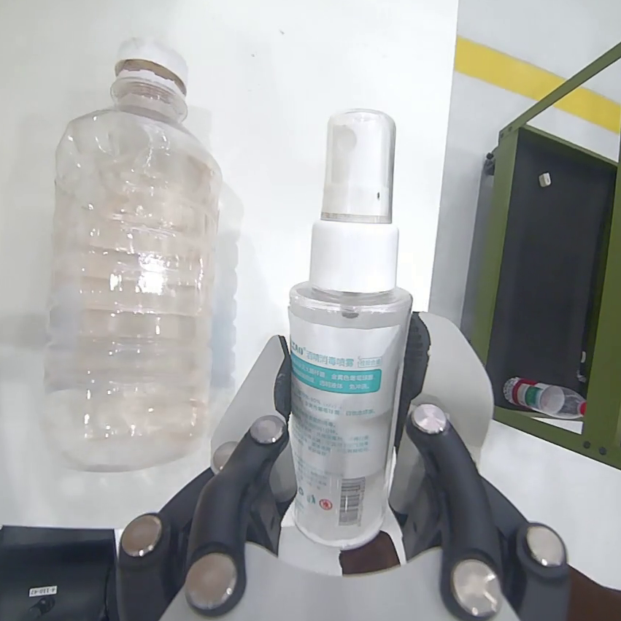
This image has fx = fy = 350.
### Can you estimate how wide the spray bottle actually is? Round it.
4 centimeters.

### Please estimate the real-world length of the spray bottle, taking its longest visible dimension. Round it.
14 centimeters.

